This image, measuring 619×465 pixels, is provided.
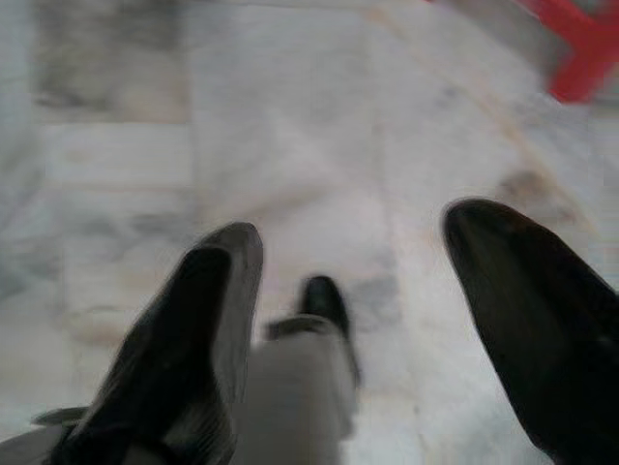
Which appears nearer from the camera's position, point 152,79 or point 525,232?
point 525,232

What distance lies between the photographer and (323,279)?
616mm

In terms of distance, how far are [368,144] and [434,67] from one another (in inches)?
6.45

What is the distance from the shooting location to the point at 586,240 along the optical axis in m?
0.603

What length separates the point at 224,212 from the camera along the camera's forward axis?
0.656 metres

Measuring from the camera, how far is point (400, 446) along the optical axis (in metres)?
0.612

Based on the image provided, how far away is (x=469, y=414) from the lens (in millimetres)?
601

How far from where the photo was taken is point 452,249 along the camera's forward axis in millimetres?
101

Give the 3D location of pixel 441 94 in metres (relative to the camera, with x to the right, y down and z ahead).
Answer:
(0.209, -0.216, 0.629)

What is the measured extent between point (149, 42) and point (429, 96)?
571 mm

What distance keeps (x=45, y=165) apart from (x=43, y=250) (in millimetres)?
177

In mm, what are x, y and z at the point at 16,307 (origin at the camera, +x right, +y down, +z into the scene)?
(-584, 155, 773)

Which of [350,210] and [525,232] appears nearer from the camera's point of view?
[525,232]

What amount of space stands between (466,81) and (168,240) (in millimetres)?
561

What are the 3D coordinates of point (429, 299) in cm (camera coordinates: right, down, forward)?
(18.5, 11.1, 61.4)

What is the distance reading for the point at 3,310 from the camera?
77.9cm

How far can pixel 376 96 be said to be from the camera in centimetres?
64.1

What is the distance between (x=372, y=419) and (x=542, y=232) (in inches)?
24.48

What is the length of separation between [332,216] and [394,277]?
0.138m

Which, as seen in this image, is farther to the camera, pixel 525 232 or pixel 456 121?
pixel 456 121

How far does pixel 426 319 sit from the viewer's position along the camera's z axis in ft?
2.010
